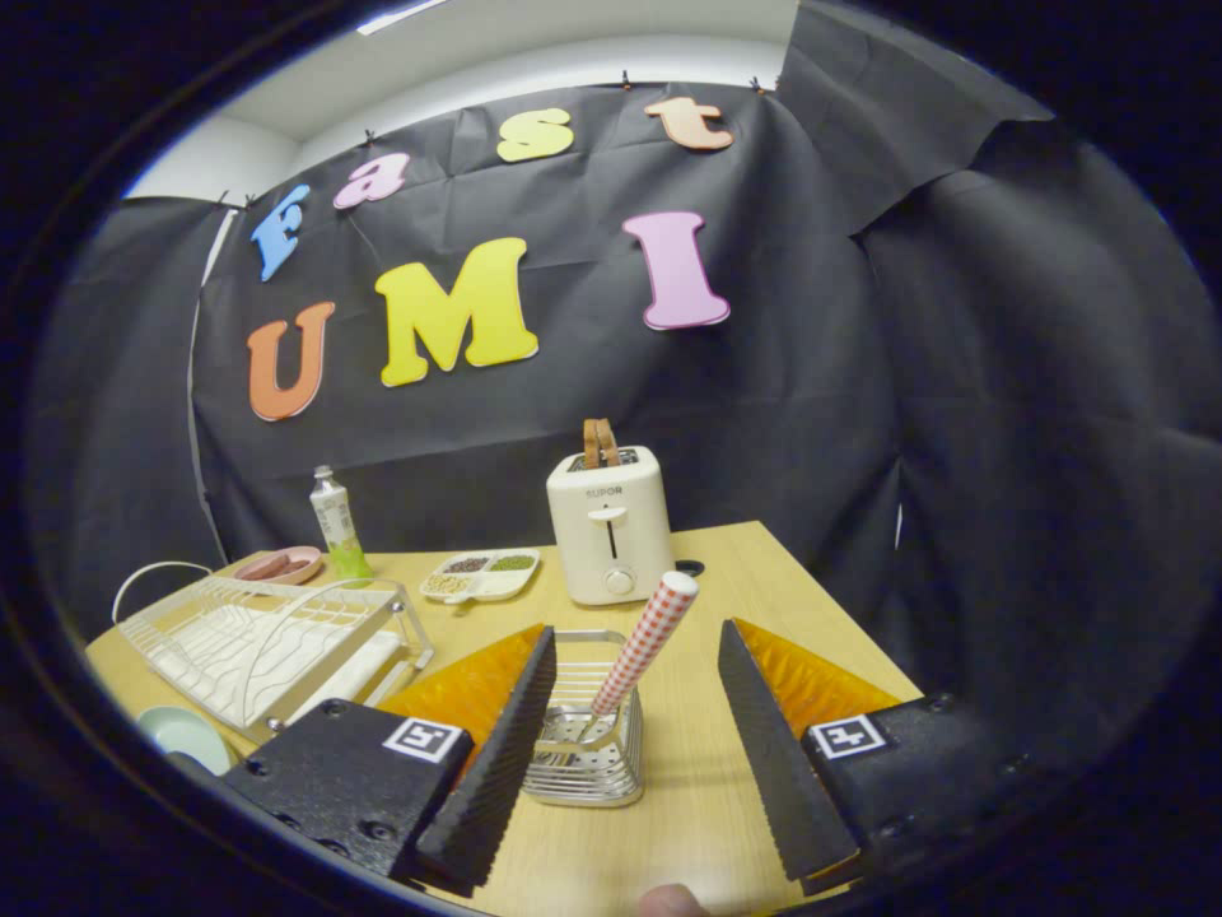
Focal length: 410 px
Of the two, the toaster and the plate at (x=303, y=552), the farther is the plate.
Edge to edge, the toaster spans 12cm.
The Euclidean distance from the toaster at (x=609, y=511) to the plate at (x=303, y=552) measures 71cm.
